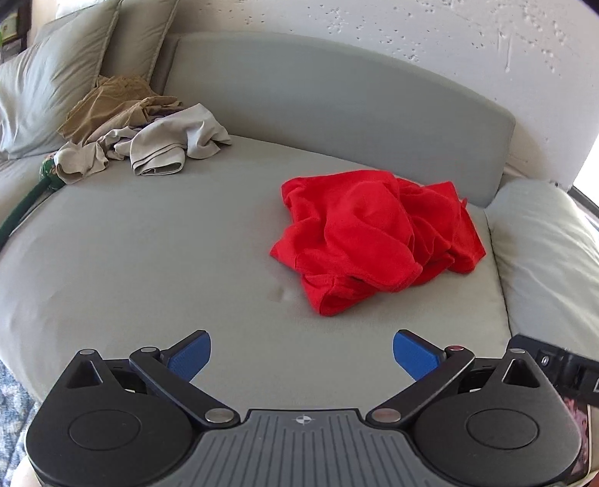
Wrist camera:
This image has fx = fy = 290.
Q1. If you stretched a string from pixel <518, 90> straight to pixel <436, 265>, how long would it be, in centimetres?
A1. Measured in 3D, the distance from pixel <518, 90> to pixel <436, 265> is 59.5 centimetres.

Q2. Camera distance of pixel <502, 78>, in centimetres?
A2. The z-distance from the camera to pixel <502, 78> is 48.7 centimetres.

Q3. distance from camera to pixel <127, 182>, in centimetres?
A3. Pixel <127, 182> lies at roughly 40.1 centimetres from the camera.

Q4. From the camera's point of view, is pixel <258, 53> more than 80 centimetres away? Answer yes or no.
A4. No.

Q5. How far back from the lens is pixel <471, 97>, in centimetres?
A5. Along the camera's viewing axis, pixel <471, 97> is 48.0 centimetres out.

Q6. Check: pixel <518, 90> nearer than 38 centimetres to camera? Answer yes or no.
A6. No.

